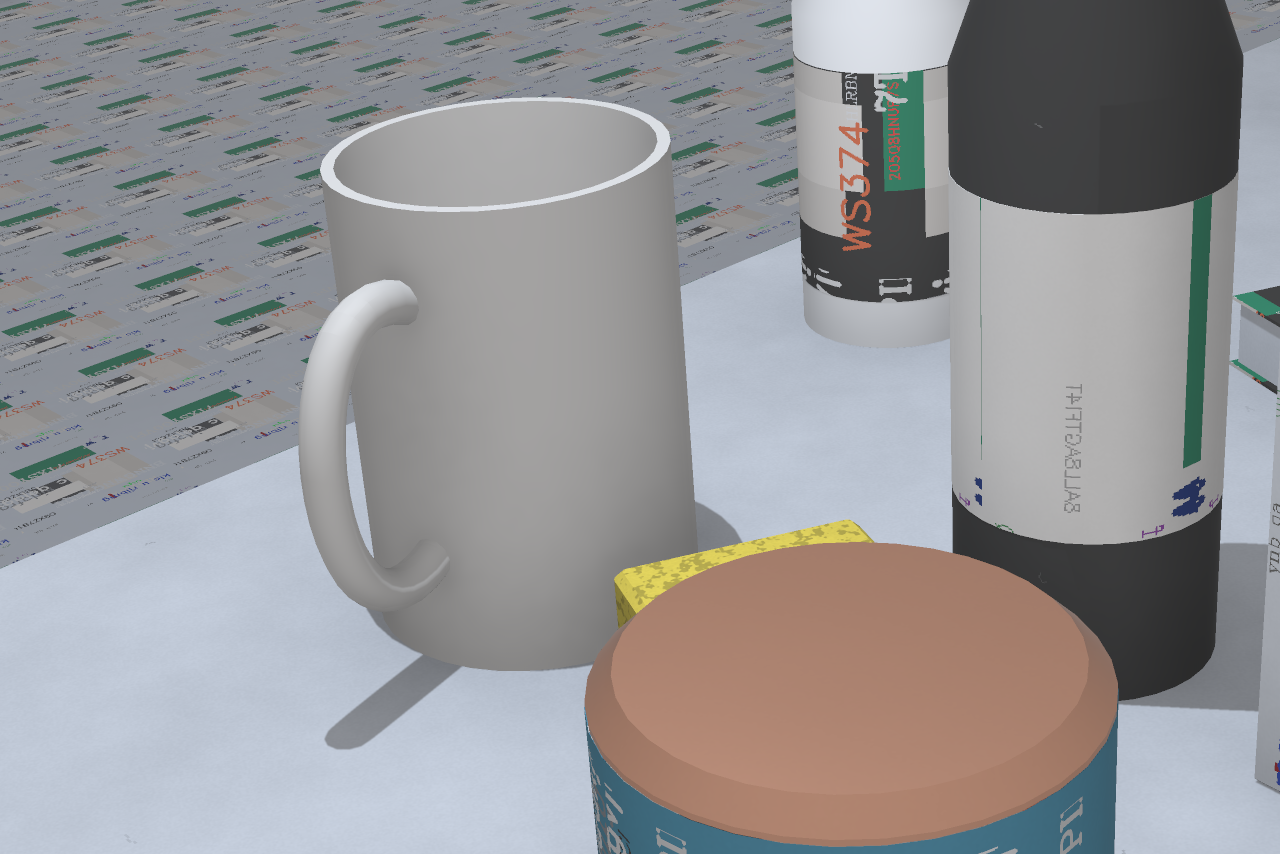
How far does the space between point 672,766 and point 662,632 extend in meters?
0.03

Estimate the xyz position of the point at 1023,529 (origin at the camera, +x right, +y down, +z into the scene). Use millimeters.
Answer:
(83, 22, 478)

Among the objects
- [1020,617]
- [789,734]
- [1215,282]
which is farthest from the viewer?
[1215,282]

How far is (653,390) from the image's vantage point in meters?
0.51

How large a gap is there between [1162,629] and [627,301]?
0.453 ft

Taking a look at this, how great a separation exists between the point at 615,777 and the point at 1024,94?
7.76 inches

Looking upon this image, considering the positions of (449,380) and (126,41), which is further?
(126,41)

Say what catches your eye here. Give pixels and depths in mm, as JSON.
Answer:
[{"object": "mug", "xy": [501, 376], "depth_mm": 487}]

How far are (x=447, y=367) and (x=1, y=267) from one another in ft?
8.30

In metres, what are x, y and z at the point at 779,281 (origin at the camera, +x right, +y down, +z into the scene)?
(0.046, -0.048, 0.727)

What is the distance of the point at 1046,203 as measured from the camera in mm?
444

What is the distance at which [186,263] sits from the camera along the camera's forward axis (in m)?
2.85

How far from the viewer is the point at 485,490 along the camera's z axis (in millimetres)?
499

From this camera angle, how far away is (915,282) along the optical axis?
663 mm

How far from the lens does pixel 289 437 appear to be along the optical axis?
2.35m

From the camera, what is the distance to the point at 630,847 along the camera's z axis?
297mm

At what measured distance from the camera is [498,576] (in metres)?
0.51

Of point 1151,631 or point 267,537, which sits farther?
point 267,537
